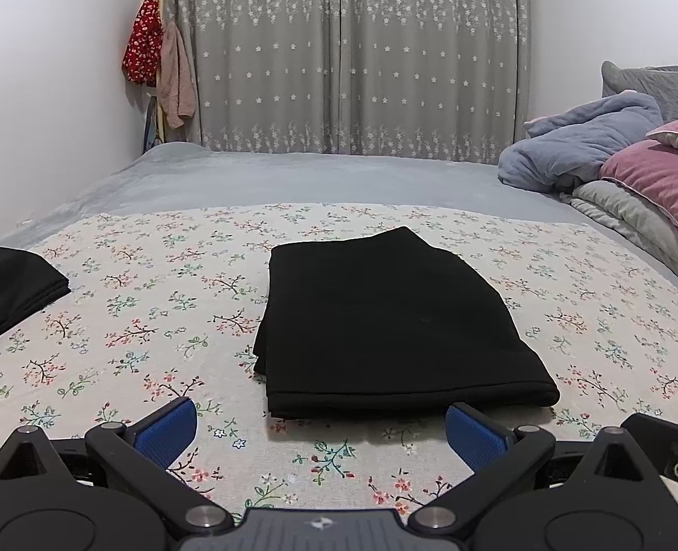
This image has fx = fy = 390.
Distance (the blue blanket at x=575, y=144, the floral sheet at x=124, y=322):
115 centimetres
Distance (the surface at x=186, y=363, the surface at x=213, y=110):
224 centimetres
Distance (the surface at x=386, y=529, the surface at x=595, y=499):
4 centimetres
